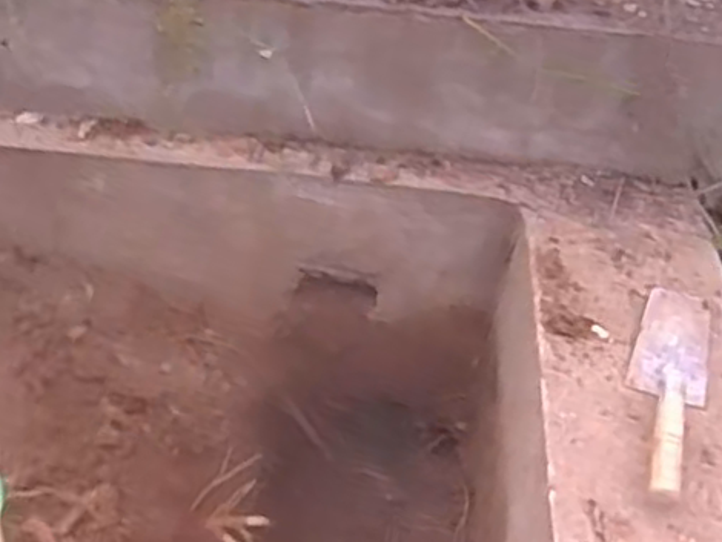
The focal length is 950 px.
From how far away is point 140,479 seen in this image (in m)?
1.29

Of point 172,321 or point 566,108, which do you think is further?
point 172,321

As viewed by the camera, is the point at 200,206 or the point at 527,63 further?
the point at 200,206

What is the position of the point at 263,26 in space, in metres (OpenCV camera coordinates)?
(-0.130, -0.326, 1.278)

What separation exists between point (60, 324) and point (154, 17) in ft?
1.50

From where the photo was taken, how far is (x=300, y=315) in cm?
150.3

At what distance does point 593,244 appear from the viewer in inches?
49.03

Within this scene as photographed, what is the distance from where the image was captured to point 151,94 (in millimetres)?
1323

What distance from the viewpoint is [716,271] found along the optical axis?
48.37 inches

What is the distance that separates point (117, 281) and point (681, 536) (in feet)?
3.04

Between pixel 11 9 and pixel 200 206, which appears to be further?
pixel 200 206

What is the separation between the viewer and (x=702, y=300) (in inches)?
45.45

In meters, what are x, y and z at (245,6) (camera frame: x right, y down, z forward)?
(-0.152, -0.348, 1.260)

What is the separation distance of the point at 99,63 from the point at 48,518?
60.1cm

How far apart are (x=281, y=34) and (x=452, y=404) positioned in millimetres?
662

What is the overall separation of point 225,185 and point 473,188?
36.1 cm

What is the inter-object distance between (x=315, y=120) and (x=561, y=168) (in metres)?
0.36

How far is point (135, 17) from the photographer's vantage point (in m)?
1.24

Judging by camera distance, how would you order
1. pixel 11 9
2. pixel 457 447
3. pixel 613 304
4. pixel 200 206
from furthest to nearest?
pixel 457 447, pixel 200 206, pixel 11 9, pixel 613 304

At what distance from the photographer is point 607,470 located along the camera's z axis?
0.94m

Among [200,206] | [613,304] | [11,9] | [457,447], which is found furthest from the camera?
[457,447]

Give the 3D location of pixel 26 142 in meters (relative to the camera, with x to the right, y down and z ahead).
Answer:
(-0.461, -0.179, 1.340)

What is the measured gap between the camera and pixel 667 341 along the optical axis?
3.555ft
